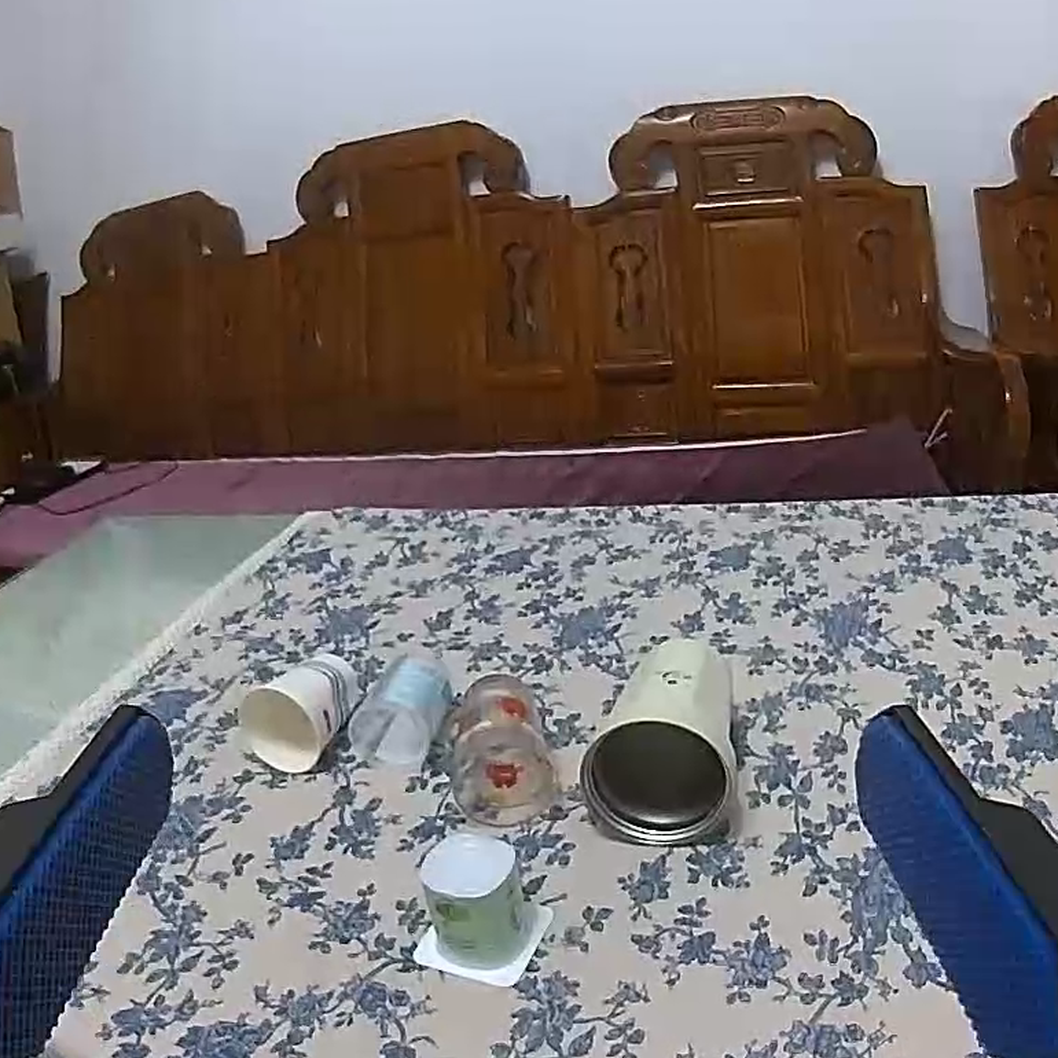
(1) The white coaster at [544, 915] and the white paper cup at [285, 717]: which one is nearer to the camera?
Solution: the white coaster
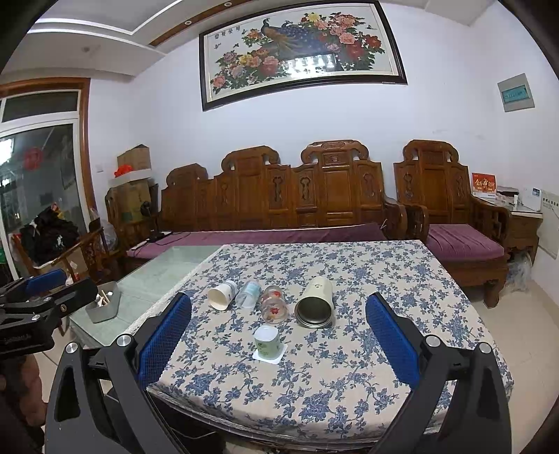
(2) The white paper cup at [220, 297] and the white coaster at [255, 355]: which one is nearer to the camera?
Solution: the white coaster
